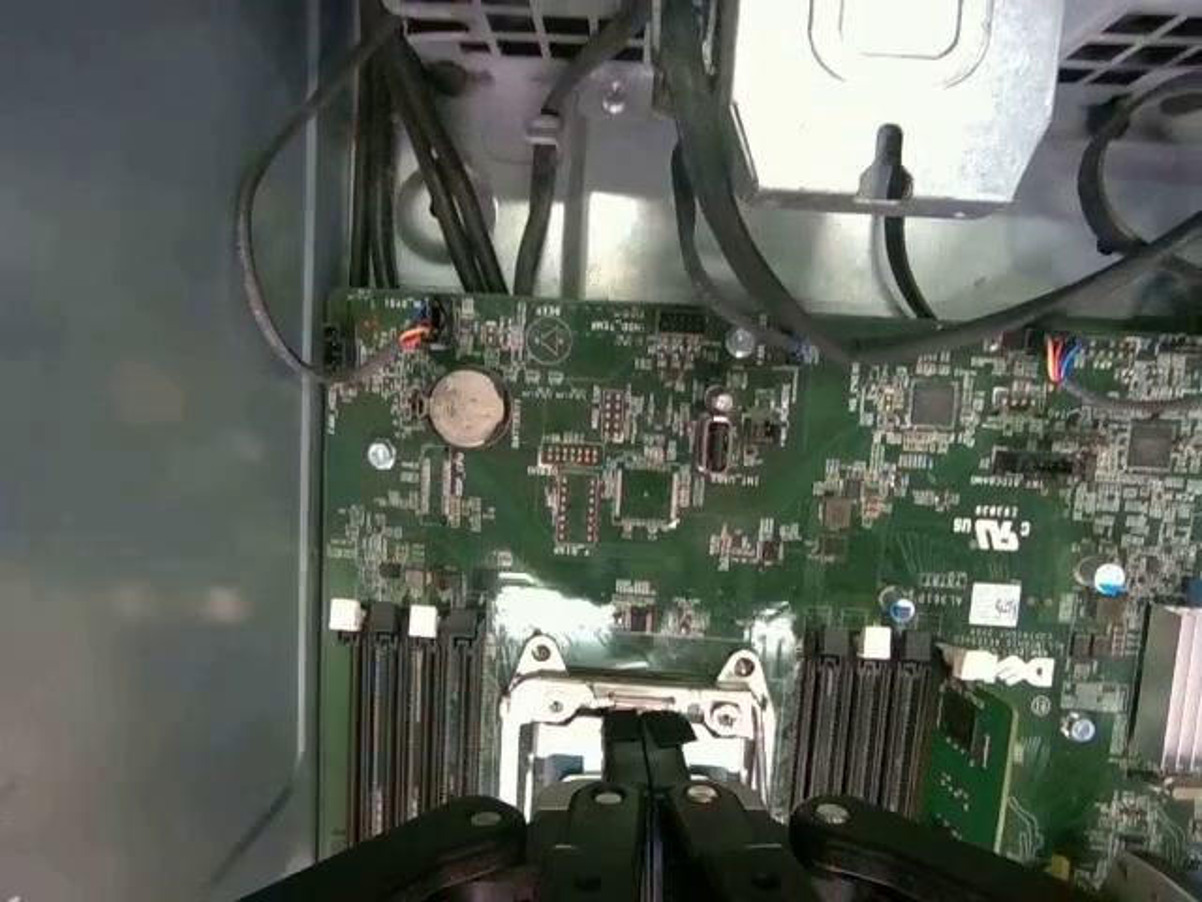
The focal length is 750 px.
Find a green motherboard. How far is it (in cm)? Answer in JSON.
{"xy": [620, 480], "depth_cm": 20.1}
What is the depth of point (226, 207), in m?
0.152
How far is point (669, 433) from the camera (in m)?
0.200
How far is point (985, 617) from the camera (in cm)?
20.1
